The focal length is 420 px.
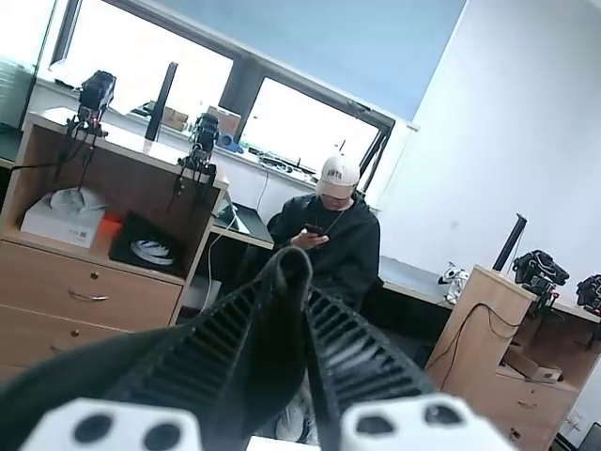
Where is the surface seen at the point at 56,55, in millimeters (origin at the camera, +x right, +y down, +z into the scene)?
(-1284, -863, 2152)

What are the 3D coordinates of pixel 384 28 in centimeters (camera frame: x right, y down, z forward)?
(41.5, -109.2, 235.5)

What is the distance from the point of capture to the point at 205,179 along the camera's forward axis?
142.3 centimetres

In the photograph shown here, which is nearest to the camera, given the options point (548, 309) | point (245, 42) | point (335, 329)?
point (335, 329)

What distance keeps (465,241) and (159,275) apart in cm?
214.4

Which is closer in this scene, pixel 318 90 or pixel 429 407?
pixel 429 407

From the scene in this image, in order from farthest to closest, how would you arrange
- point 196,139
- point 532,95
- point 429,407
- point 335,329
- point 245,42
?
point 532,95, point 245,42, point 196,139, point 335,329, point 429,407

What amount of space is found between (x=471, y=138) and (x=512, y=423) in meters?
1.656

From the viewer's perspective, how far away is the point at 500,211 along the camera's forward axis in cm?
286.4

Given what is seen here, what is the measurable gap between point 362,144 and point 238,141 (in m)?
0.794

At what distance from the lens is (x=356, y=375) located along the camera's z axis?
8.9cm

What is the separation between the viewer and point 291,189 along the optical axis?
256.5 centimetres

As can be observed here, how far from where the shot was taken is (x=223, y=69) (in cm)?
237.2

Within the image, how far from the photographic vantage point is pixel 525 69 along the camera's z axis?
264.2 cm

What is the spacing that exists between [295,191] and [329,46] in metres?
0.830

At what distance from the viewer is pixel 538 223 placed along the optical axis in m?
2.918

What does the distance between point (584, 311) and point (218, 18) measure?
2214 mm

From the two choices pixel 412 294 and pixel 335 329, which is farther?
pixel 412 294

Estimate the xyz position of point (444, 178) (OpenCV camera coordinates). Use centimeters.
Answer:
(87.0, -30.8, 273.3)

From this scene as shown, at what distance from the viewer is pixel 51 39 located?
2.051 meters

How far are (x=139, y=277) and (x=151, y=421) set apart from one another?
4.642 feet

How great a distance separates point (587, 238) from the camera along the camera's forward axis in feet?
9.734

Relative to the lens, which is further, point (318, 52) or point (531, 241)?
point (531, 241)
